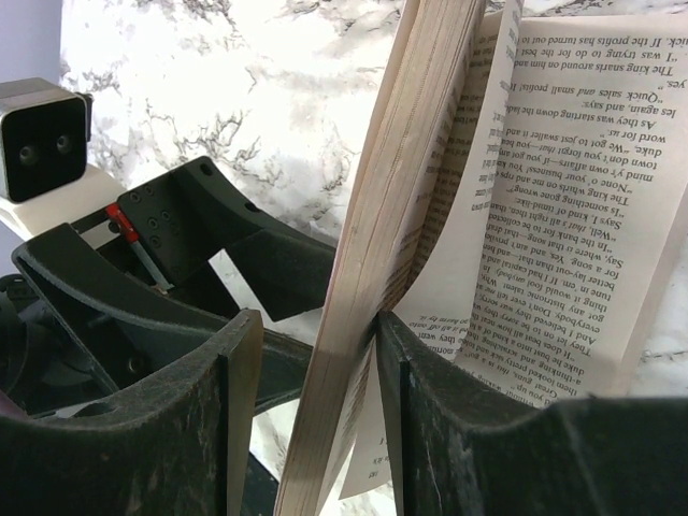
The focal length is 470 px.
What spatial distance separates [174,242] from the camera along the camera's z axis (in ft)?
0.759

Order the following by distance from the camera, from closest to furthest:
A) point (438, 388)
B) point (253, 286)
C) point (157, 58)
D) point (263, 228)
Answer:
point (438, 388) → point (263, 228) → point (253, 286) → point (157, 58)

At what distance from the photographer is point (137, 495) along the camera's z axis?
57 mm

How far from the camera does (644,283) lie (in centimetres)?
16.4

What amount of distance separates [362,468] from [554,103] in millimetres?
162

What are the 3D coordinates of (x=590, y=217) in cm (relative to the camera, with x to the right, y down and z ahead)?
(9.2, -1.5, 17.4)

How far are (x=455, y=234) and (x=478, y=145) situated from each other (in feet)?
0.091

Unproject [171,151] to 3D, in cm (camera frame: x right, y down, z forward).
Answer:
(-14.3, -8.9, 38.4)

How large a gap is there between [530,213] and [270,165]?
0.169m

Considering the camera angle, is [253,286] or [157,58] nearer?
[253,286]

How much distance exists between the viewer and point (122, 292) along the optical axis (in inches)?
6.83

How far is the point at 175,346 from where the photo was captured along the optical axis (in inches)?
7.01

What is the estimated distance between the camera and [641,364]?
0.545 feet

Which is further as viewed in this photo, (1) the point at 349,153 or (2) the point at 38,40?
(2) the point at 38,40

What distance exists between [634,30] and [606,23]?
1.0cm

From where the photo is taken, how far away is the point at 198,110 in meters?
0.353

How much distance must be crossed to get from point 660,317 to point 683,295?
10mm

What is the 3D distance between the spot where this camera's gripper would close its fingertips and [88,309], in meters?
0.094

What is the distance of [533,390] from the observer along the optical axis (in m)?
0.192

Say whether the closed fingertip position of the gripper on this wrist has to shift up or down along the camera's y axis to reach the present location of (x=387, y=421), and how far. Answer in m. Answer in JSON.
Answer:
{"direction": "down", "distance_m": 0.023}

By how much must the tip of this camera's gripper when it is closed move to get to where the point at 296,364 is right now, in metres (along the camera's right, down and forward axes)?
(-0.009, 0.020, 0.020)

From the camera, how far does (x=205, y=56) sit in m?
0.342

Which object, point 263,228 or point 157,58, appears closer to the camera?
point 263,228

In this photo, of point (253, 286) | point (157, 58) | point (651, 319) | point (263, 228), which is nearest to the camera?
point (651, 319)

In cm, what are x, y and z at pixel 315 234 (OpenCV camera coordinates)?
(-1.7, -1.4, 27.5)

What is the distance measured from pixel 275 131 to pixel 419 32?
7.61 inches

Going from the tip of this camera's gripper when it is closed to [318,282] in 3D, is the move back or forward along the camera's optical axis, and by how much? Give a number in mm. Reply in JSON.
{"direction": "forward", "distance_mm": 90}
